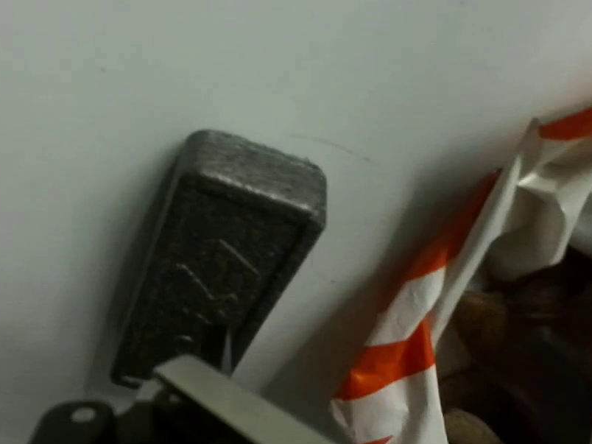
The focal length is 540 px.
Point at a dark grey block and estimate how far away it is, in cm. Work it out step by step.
Position in the image: (240, 225)
Opposite edges: (149, 251), (282, 290)
Size in pixels = √((282 - 149)² + (290 - 251)²) = 139 px
Real size ≈ 5.0 cm
Distance = focal length · real size / size in pixels = 540 · 5.0 / 139 = 19.4 cm
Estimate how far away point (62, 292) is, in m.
0.245
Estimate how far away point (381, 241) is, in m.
0.218
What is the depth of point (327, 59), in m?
0.167
